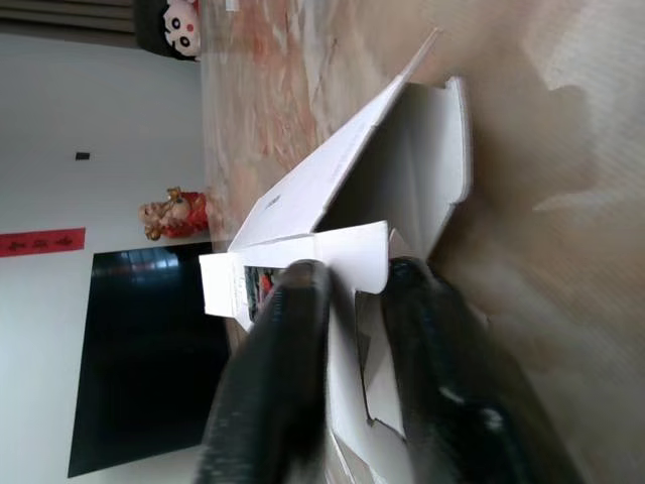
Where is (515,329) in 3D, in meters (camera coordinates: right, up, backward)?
(0.045, -0.020, -0.096)

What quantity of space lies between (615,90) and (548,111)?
1.3 cm

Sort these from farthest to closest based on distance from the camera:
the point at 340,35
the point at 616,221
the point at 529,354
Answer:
1. the point at 340,35
2. the point at 529,354
3. the point at 616,221

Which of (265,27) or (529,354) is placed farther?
(265,27)

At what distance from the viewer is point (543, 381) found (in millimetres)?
90

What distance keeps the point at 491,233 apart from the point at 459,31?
0.168ft

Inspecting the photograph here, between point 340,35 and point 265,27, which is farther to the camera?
point 265,27

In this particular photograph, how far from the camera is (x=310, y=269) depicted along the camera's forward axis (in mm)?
89

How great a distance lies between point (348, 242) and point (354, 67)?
9.7 cm

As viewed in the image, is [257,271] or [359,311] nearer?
[359,311]

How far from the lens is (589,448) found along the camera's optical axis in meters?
0.082

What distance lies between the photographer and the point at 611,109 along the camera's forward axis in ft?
0.230

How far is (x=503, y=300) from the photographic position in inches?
3.83

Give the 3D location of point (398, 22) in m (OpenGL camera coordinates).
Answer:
(0.023, 0.069, -0.128)

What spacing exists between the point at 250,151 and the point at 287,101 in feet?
0.445

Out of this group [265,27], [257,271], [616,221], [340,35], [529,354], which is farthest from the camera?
[265,27]

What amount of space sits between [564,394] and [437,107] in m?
0.078

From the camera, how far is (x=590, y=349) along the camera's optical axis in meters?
0.078

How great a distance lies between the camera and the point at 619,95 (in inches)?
2.71

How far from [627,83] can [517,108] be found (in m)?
0.022

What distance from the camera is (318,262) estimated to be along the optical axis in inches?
3.76

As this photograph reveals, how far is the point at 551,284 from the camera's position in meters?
0.085

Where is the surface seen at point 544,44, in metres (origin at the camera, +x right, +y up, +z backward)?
(0.044, 0.039, -0.081)
